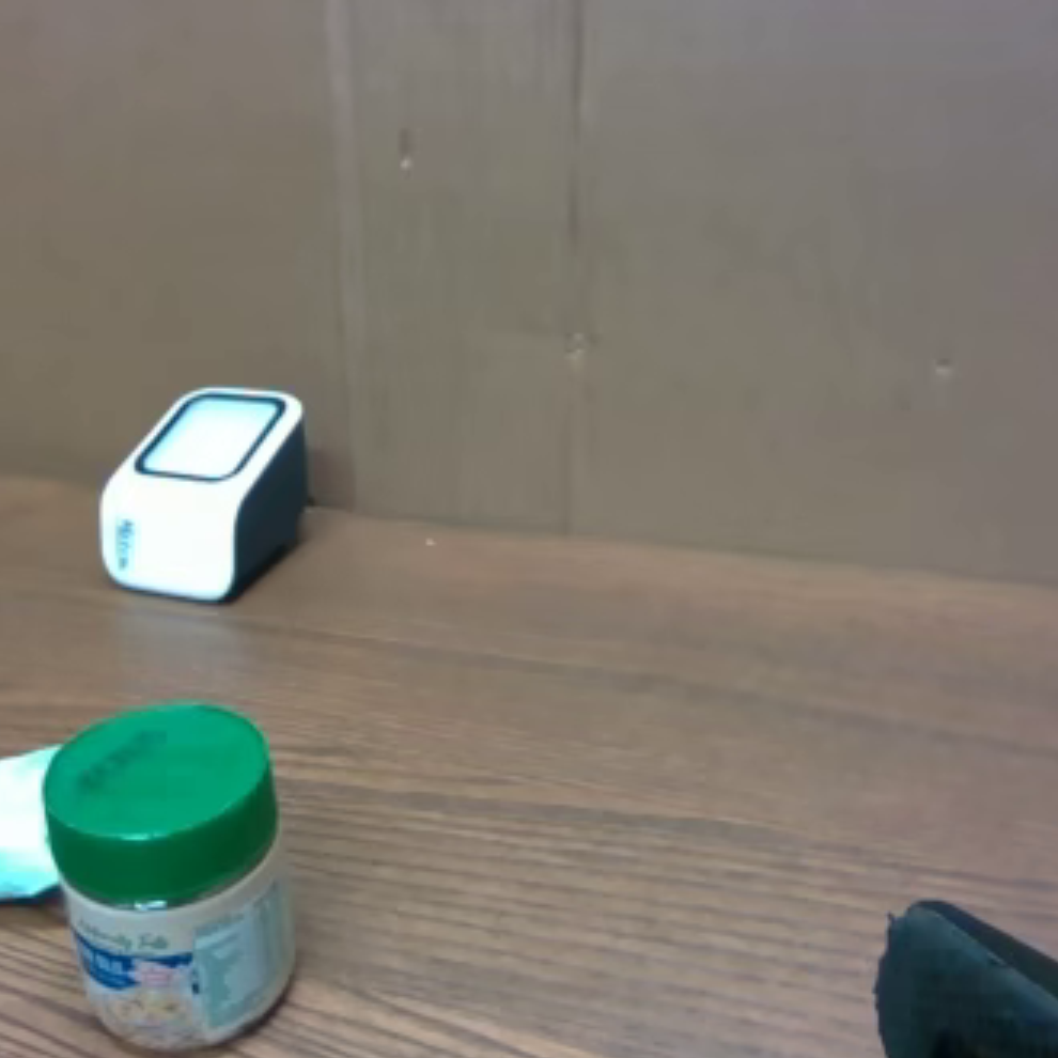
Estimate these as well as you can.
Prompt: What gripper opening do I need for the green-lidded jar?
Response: 60 mm

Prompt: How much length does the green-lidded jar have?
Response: 100 mm

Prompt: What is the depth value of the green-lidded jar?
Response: 292 mm

